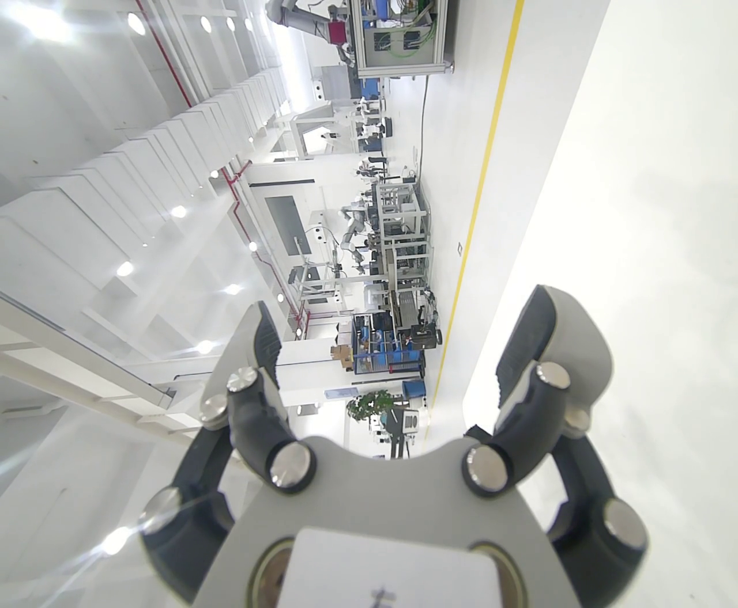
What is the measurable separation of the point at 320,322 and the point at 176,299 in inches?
123.60

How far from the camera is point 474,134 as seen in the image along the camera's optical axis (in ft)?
7.183

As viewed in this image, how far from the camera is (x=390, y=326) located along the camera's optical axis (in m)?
5.210

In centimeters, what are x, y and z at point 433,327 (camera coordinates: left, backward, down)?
(-69.2, -417.9, 69.8)

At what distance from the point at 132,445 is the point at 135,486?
594 millimetres

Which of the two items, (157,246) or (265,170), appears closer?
(157,246)

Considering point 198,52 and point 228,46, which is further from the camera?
point 228,46

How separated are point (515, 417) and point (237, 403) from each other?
7.9cm

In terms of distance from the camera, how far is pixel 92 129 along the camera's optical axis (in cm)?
313.9

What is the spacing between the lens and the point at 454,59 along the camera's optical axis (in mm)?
2493

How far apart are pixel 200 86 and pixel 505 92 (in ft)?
16.231

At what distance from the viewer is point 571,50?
113.7 centimetres

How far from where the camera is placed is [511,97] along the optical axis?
1.638 metres

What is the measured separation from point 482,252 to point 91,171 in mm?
4165

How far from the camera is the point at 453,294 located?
319.9cm

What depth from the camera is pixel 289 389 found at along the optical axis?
212.42 inches

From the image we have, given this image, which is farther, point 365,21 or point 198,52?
point 198,52

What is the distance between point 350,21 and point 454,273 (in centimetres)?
256.9

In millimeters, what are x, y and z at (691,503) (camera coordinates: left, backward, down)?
(-229, -193, 167)

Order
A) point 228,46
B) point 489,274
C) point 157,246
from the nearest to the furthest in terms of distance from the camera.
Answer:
point 489,274
point 157,246
point 228,46

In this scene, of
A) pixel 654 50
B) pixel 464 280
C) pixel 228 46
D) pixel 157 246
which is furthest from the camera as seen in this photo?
pixel 228 46

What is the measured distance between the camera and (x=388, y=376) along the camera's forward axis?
18.116ft

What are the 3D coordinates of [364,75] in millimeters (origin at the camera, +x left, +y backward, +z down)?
(253, -2445, -1991)
